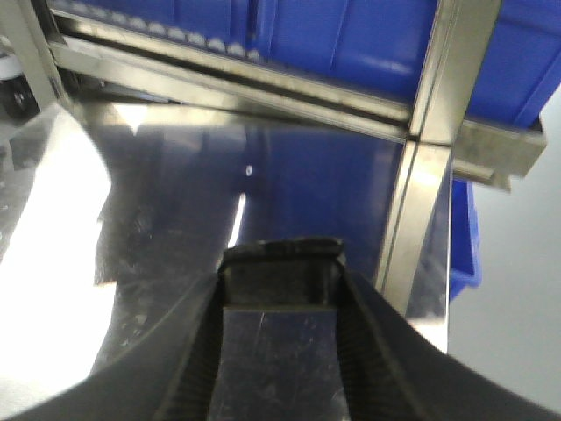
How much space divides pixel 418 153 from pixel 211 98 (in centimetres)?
31.7

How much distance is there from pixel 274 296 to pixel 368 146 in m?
0.523

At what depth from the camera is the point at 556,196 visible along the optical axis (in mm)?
1594

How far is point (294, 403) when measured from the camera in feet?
1.128

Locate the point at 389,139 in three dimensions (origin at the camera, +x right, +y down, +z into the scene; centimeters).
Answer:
(15.8, -8.2, 62.8)

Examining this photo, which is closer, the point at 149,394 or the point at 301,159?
the point at 149,394

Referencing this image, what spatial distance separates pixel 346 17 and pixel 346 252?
34.9 centimetres

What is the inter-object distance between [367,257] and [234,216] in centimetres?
15.9

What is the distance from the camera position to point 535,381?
1172 millimetres

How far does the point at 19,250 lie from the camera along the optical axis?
462 millimetres

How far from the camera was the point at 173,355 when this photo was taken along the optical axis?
7.6cm

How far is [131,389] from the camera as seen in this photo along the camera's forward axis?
6.5 centimetres

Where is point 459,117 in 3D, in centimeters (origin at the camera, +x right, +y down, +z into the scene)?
(23.6, -10.5, 57.5)

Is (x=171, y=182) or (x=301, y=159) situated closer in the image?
(x=171, y=182)

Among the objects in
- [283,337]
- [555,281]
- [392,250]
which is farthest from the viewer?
[555,281]

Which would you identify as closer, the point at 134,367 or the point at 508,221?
the point at 134,367

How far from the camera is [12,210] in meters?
0.506

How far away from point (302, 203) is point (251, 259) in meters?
0.411

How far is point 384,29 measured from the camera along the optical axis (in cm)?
61.5

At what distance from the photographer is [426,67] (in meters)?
0.547

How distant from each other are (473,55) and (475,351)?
3.238ft

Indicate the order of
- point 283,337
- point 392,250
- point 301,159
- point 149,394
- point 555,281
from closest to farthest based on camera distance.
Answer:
point 149,394
point 283,337
point 392,250
point 301,159
point 555,281

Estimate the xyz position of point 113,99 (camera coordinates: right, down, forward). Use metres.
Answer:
(-0.265, -0.154, 0.694)
